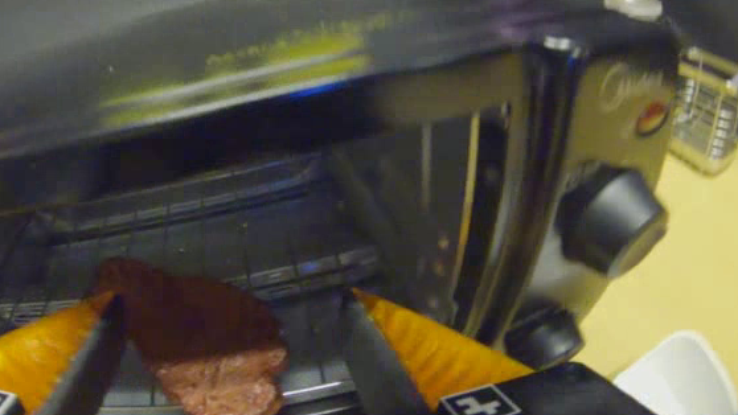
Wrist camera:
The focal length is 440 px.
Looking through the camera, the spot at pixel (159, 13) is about 0.339 m away.
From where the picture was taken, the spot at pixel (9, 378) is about 0.072 m away.
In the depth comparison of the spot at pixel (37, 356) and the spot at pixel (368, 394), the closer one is the spot at pixel (37, 356).
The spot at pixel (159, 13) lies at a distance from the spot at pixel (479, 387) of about 0.429 m.
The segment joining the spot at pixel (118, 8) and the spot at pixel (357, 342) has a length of 0.427 m.
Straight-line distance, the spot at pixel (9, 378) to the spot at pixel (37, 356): 0.015 m.
